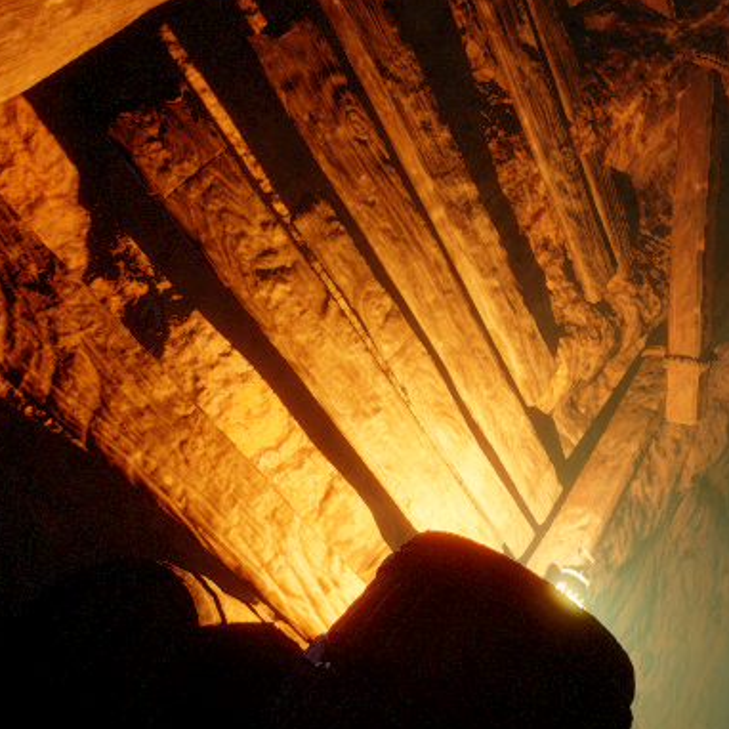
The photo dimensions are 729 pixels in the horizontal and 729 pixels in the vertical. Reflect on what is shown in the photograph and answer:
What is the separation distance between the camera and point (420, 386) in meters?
2.28

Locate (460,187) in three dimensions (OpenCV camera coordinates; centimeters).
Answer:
(38, -68, 228)

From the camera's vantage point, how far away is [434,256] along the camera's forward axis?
225 centimetres

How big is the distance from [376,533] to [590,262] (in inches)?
66.0

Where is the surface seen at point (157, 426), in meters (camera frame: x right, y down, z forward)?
(-0.51, 0.16, 1.68)

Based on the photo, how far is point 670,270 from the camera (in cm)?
295

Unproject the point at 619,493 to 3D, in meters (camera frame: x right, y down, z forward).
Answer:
(1.23, 0.62, 2.80)

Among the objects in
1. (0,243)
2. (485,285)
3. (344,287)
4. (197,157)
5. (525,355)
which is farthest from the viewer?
(525,355)

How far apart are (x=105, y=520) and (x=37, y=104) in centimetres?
128

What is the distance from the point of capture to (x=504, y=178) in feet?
8.64

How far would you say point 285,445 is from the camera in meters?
2.43

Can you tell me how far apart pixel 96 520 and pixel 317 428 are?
31.1 inches

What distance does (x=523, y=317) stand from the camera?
260 centimetres

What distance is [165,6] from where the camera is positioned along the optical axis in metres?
2.02

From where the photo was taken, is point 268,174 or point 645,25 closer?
point 268,174

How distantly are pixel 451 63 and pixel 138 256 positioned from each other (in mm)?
1513

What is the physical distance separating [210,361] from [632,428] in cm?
201

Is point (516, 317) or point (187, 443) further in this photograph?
point (516, 317)

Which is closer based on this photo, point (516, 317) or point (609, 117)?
point (516, 317)

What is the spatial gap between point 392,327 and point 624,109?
5.70ft

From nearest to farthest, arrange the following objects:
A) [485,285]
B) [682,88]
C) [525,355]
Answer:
[485,285], [525,355], [682,88]

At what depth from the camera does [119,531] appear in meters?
2.19

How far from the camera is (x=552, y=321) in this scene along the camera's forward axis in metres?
2.96
